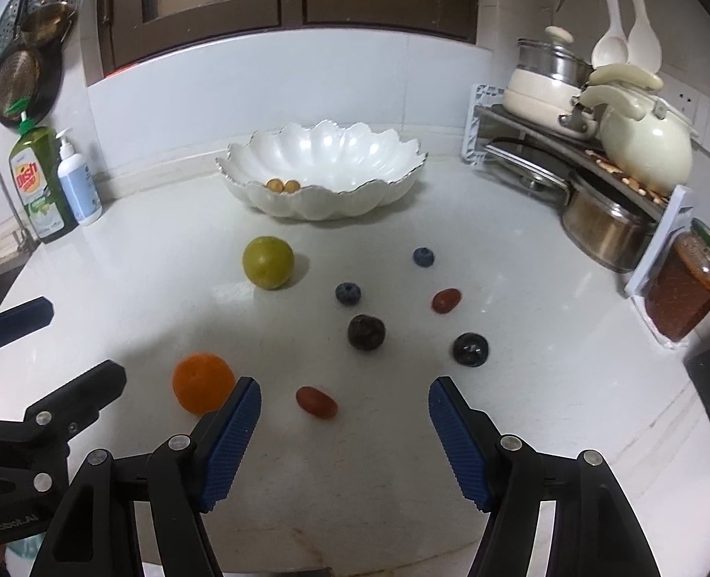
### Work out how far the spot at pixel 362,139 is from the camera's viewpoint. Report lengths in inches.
about 18.8 inches

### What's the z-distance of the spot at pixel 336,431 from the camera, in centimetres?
about 19.0 centimetres

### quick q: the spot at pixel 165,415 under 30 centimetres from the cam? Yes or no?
yes

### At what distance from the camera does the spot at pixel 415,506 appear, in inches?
about 6.0 inches

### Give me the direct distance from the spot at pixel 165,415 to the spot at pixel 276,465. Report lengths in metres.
about 0.096 metres

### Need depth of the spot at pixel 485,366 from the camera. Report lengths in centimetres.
about 22.8 centimetres

